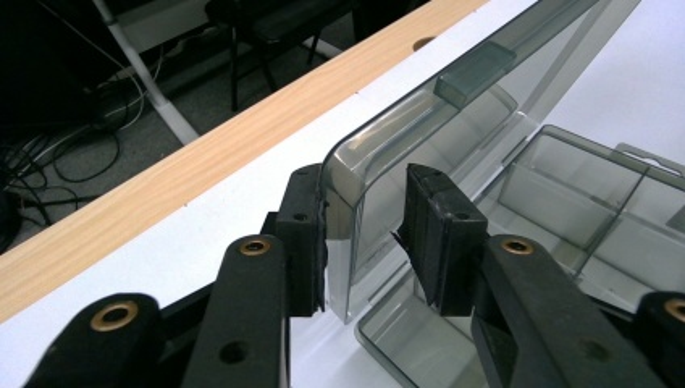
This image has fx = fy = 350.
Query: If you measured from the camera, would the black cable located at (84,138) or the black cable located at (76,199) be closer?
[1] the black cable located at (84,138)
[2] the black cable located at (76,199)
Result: [2]
